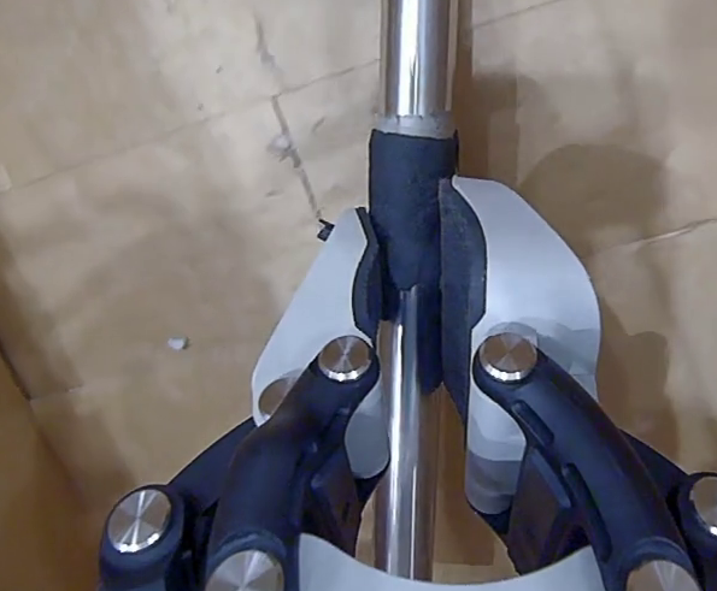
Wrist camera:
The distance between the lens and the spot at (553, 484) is 76 mm.
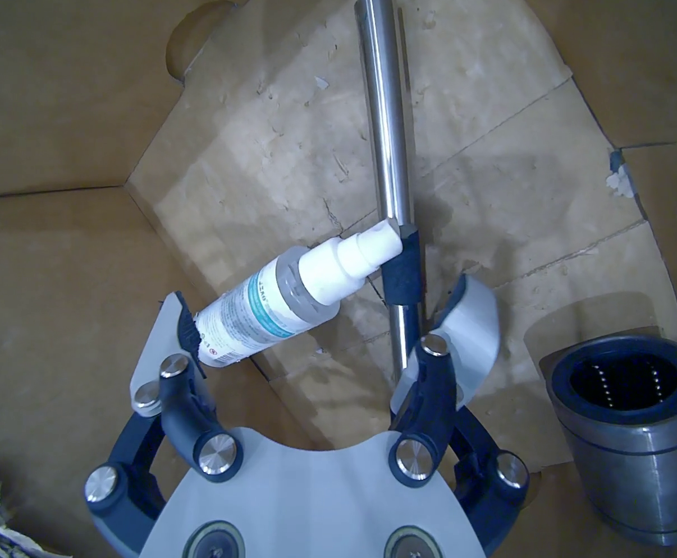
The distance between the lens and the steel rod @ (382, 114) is 103 mm.
